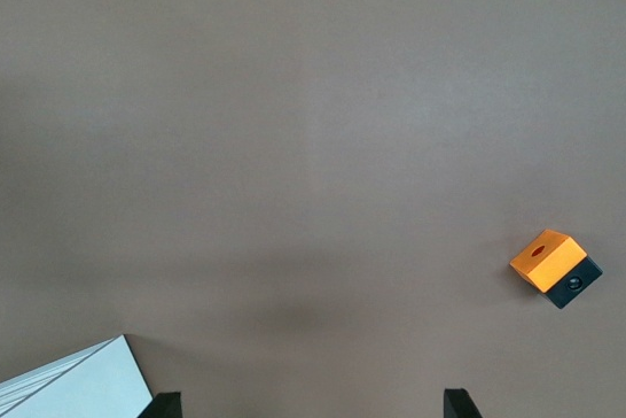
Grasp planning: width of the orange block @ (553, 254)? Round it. 8 centimetres
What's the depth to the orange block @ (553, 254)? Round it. 55 centimetres
